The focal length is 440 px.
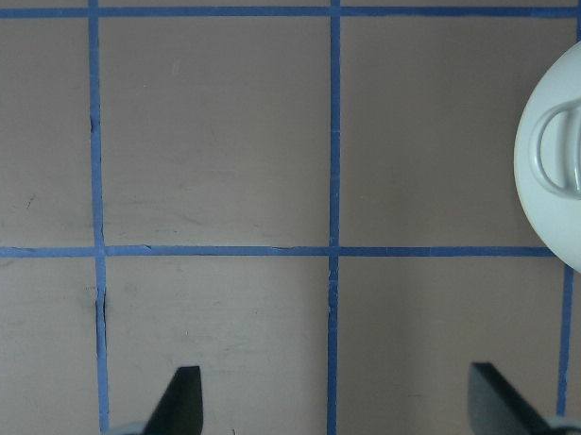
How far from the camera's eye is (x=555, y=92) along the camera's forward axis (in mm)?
335

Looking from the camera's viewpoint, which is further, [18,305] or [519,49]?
[18,305]

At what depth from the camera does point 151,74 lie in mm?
435

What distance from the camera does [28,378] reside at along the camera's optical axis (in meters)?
0.463

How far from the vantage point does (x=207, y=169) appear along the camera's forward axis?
0.441 metres

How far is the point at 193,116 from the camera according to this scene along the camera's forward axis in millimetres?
437

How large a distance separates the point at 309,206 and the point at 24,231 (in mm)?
293

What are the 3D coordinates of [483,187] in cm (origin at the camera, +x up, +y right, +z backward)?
(3.0, 19.3, -43.4)

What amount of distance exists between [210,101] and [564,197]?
32.1cm

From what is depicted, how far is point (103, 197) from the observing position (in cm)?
44.6

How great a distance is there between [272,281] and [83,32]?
0.311 metres

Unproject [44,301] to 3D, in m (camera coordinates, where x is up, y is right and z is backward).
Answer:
(-0.087, -0.254, -0.456)

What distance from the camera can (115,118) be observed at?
439 mm

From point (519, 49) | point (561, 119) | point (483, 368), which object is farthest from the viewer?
point (519, 49)

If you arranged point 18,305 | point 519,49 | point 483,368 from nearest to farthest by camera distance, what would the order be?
point 483,368 < point 519,49 < point 18,305

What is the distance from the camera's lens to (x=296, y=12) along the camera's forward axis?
0.426 meters

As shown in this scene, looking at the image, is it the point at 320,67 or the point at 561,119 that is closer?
the point at 561,119

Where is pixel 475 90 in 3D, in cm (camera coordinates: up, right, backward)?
(12.6, 18.3, -42.7)

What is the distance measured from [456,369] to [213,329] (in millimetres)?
254

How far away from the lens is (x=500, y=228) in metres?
0.437

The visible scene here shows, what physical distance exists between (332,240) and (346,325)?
0.089 meters

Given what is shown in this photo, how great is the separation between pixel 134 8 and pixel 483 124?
0.362 meters

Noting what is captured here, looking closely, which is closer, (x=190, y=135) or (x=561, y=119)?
(x=561, y=119)
